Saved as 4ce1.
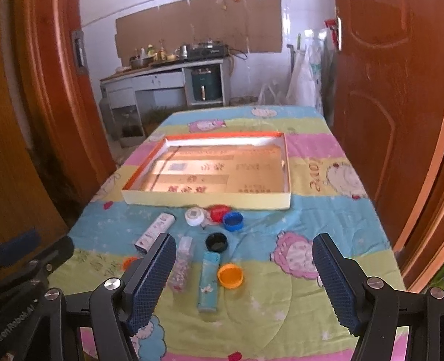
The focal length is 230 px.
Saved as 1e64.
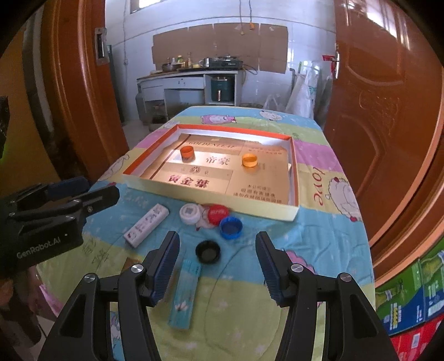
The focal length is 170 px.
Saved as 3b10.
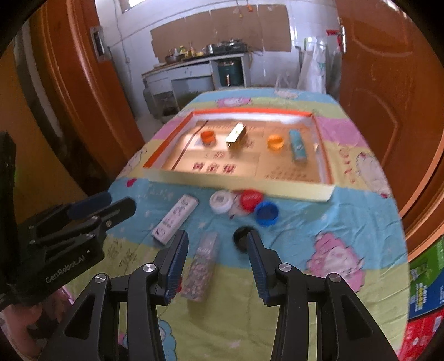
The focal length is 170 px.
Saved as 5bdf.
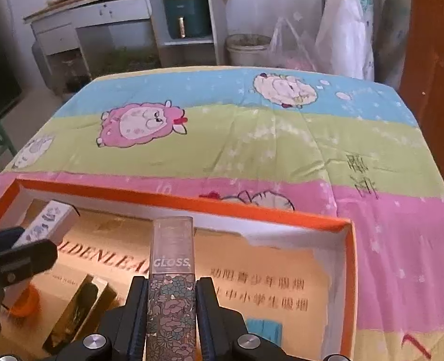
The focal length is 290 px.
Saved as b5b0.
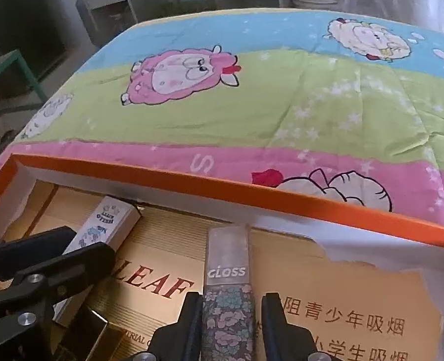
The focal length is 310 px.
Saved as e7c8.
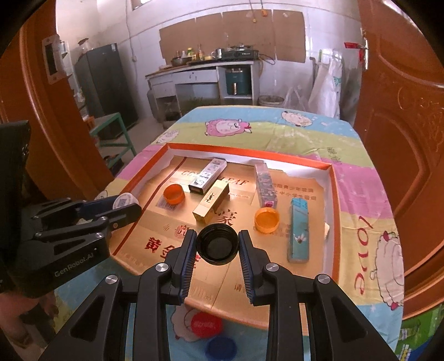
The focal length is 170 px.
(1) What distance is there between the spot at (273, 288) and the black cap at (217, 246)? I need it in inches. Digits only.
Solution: 2.2
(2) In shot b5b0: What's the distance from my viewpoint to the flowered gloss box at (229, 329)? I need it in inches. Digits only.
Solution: 4.0
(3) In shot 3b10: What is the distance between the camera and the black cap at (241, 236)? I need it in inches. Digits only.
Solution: 7.4
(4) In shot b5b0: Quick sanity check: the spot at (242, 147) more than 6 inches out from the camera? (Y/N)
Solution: Y.
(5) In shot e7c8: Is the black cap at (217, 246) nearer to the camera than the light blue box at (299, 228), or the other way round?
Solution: black cap
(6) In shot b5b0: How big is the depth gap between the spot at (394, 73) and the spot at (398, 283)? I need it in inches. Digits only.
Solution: 4.4
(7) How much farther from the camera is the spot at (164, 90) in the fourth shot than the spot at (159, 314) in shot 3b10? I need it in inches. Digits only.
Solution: 10.4
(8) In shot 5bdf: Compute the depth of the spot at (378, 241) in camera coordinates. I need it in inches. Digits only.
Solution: 8.0
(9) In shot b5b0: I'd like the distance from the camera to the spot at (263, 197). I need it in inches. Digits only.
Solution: 5.1
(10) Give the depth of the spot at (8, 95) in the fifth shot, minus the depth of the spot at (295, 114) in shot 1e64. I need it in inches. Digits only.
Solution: 29.4
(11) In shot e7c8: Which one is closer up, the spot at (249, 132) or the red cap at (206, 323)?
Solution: red cap at (206, 323)
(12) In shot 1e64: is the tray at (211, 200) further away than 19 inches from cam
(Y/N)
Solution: N.
